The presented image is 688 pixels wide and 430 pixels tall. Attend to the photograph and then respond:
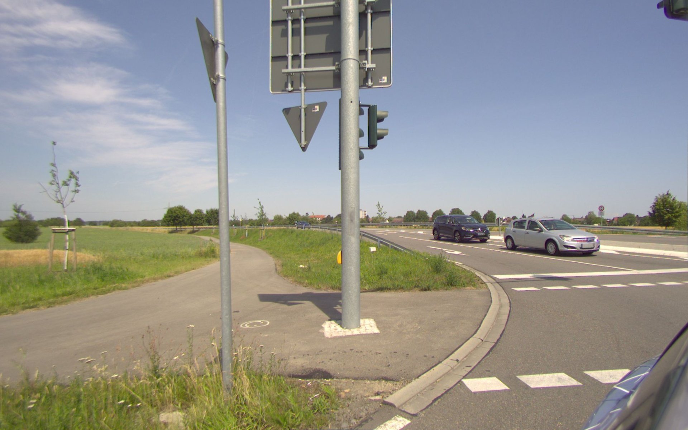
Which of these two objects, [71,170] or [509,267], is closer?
[509,267]

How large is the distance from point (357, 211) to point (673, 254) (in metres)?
13.9

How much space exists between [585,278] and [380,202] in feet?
180

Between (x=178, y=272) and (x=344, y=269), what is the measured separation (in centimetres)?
630

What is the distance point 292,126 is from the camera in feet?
19.2

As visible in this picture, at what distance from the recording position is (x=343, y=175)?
5150 mm

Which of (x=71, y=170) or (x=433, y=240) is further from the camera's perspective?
(x=433, y=240)

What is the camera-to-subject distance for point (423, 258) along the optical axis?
12.3 metres

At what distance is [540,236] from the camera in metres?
14.5

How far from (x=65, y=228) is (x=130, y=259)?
6742mm

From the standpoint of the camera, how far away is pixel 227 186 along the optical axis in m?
2.78

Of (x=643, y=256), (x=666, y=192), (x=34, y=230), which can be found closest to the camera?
(x=643, y=256)

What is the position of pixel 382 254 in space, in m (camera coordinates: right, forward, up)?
(1.84, 15.14, -1.77)

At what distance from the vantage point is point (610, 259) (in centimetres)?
1195

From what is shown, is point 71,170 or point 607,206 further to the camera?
point 607,206

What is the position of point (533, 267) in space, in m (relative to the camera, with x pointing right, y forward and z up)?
(5.81, 10.65, -1.62)

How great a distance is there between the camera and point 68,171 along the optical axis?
14088 millimetres

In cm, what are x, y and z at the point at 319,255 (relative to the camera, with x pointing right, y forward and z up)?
(-113, 2061, -249)

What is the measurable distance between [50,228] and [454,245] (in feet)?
58.6

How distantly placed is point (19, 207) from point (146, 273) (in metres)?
68.1

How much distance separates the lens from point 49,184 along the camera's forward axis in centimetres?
1384

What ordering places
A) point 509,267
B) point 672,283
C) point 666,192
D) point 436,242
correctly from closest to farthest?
point 672,283, point 509,267, point 436,242, point 666,192

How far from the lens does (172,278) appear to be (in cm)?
1144
